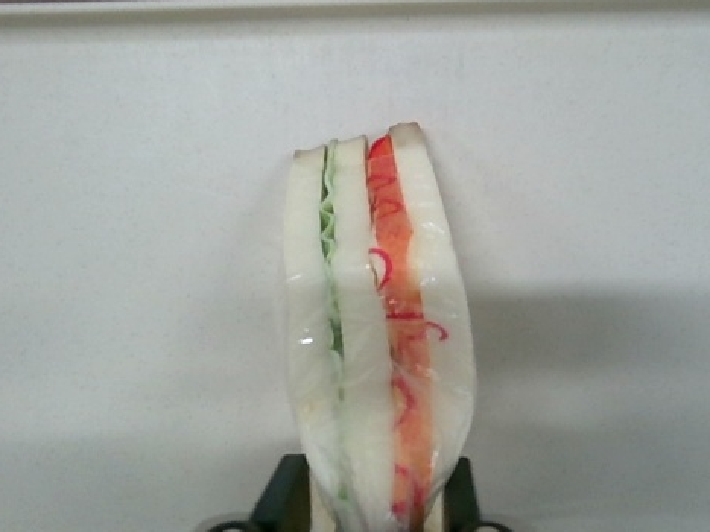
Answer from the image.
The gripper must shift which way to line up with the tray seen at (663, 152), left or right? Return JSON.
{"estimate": "right"}
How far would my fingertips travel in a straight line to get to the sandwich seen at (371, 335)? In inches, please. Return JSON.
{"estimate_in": 1.7}
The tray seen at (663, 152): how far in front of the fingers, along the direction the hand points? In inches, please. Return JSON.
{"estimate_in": 2.5}
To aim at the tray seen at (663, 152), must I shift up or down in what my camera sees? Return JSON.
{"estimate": "up"}
